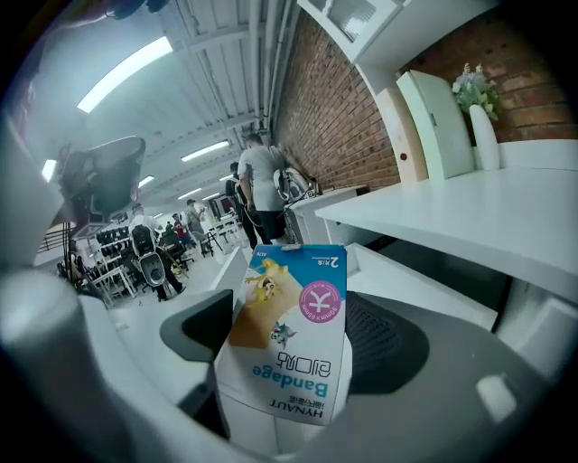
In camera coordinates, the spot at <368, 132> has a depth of 74 cm.
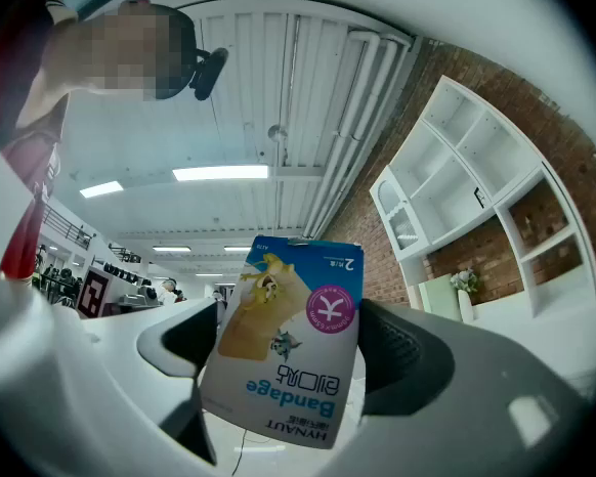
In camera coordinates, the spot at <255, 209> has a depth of 315 cm.
